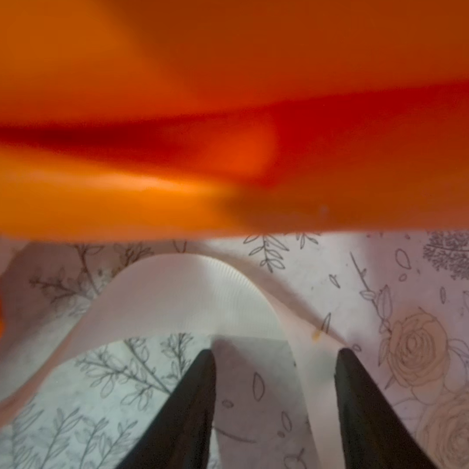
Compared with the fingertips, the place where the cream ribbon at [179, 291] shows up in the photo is higher.
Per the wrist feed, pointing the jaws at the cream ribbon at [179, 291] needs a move up.
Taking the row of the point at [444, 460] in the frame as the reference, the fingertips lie above it.
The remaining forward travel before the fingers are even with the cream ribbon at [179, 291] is 1.1 cm.
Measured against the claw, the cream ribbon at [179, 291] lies left.
